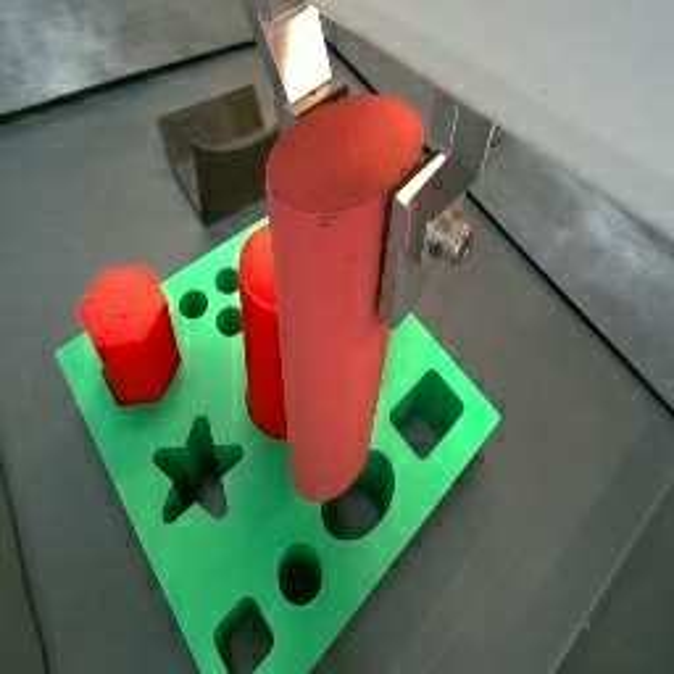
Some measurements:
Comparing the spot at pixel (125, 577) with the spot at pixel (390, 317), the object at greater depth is the spot at pixel (125, 577).
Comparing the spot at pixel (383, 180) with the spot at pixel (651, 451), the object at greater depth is the spot at pixel (651, 451).
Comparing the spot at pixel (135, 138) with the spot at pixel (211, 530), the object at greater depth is the spot at pixel (135, 138).
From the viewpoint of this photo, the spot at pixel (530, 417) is 36.6 cm away.
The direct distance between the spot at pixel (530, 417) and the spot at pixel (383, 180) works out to 30.7 cm.
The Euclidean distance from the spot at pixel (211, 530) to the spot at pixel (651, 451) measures 37.6 cm.
